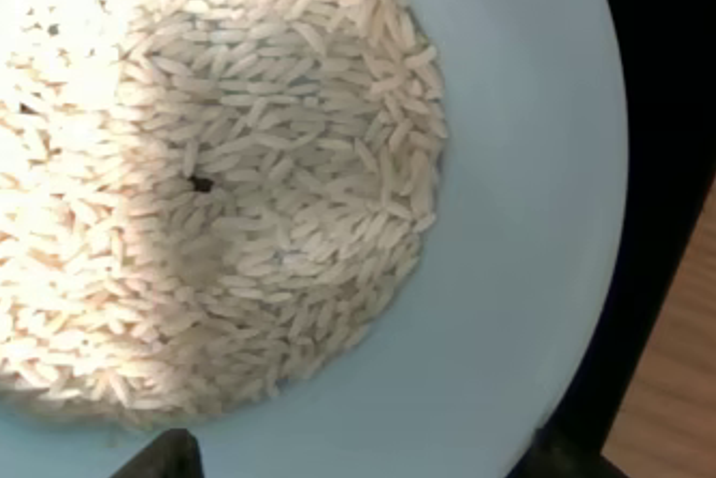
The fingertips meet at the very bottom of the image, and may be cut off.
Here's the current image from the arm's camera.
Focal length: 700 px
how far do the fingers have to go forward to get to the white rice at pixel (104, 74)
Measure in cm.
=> It's 4.6cm.
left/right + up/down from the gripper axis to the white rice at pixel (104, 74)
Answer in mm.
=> Move 43mm left and 42mm up.
